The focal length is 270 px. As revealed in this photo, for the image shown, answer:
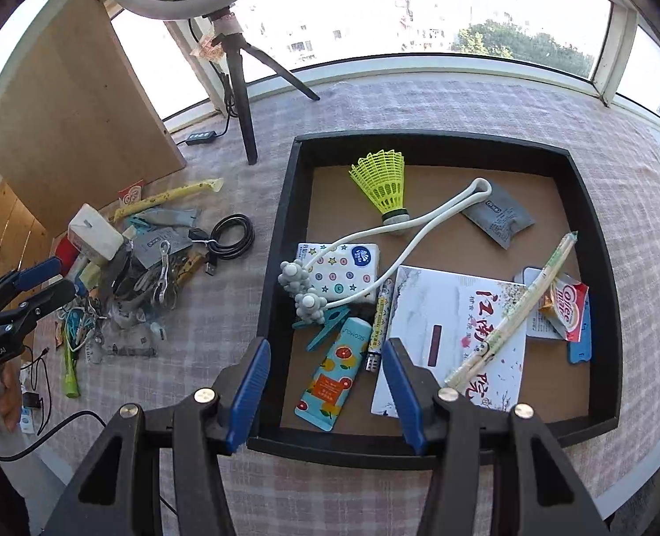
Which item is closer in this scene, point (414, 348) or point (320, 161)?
point (414, 348)

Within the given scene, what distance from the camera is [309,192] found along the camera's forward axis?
0.998 feet

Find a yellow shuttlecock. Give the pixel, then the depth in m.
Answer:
(382,181), 0.250 m

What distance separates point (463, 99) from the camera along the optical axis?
0.335m

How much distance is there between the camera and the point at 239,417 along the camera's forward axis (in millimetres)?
71

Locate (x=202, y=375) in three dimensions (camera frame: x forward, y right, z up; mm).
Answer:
(252, -136, -115)

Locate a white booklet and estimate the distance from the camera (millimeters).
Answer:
(453, 331), 188 millimeters

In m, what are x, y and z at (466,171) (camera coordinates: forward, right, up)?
(0.281, 0.164, 0.115)

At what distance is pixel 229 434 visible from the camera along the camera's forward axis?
0.206ft

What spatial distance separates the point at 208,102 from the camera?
0.425 meters

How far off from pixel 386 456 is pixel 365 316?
4.66 inches

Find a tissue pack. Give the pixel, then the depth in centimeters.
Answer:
[342,271], 23.3 centimeters

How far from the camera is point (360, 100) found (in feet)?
1.195

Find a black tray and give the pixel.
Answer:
(597, 253)

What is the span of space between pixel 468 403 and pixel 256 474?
0.239 m

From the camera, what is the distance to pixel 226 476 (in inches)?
8.08

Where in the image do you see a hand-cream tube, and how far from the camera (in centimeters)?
[335,372], 21.6 centimeters

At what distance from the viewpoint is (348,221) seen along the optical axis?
0.284m

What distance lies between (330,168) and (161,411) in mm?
307

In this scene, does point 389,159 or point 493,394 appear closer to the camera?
point 493,394

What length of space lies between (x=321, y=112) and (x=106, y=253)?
373mm

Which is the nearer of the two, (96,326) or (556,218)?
(556,218)
